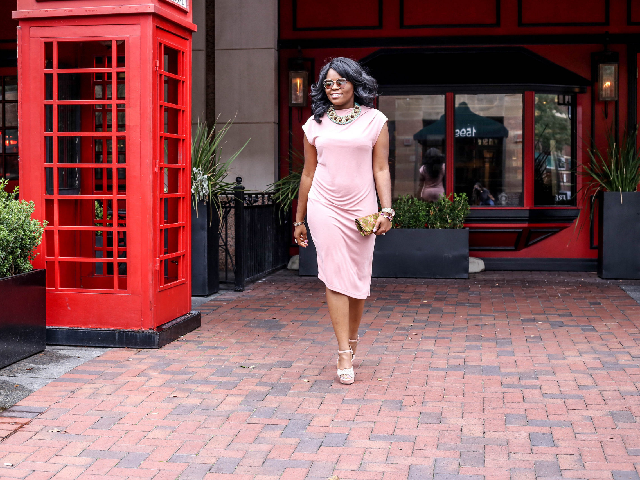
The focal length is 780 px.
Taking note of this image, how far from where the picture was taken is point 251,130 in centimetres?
1073

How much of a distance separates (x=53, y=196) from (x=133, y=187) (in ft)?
2.07

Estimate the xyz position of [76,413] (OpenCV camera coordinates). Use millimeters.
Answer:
(-1295, 922, 4153)

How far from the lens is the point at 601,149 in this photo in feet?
34.5

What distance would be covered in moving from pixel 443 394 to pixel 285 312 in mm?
2953

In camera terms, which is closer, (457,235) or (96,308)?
(96,308)

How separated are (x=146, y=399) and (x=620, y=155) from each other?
737 cm

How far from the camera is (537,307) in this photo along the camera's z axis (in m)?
7.61

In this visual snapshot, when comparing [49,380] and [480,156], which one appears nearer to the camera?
[49,380]

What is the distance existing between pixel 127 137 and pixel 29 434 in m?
2.43

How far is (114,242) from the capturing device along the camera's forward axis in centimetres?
566

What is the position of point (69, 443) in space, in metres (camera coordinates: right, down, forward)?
(-1.19, 0.97, 3.71)

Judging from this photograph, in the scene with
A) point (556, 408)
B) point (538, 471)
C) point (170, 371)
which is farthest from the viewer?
point (170, 371)

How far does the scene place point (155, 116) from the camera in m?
5.60

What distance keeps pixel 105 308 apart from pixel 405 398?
243 cm

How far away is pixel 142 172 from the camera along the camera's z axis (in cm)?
556

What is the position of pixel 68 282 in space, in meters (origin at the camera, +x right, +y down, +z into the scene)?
(-1.94, 0.33, 6.02)

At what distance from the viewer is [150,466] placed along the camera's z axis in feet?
11.3

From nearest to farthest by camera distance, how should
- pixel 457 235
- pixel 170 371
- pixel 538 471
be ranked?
1. pixel 538 471
2. pixel 170 371
3. pixel 457 235

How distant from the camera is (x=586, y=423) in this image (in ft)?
13.2

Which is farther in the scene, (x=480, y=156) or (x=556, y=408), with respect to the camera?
(x=480, y=156)

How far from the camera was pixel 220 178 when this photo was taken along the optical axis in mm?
8349

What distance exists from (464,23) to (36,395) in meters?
8.06
